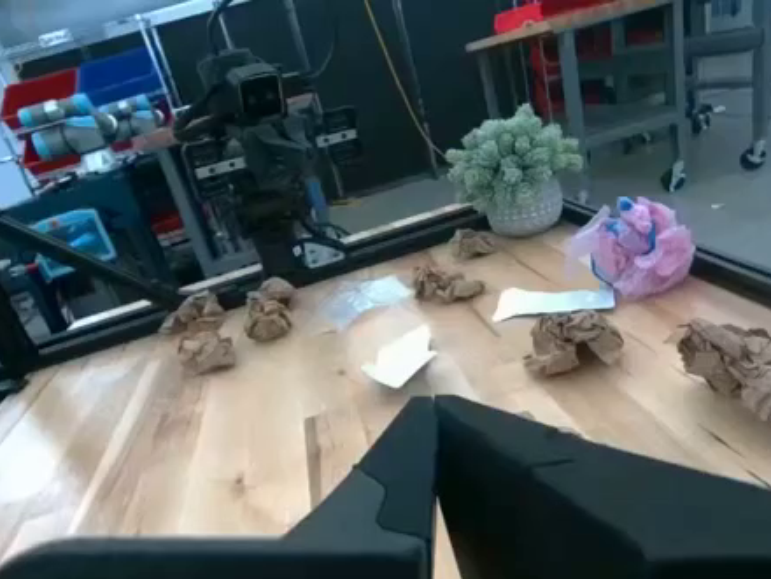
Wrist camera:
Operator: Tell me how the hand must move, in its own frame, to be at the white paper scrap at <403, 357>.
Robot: right 1.3 cm / down 15.4 cm / forward 36.6 cm
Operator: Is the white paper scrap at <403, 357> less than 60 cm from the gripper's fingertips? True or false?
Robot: true
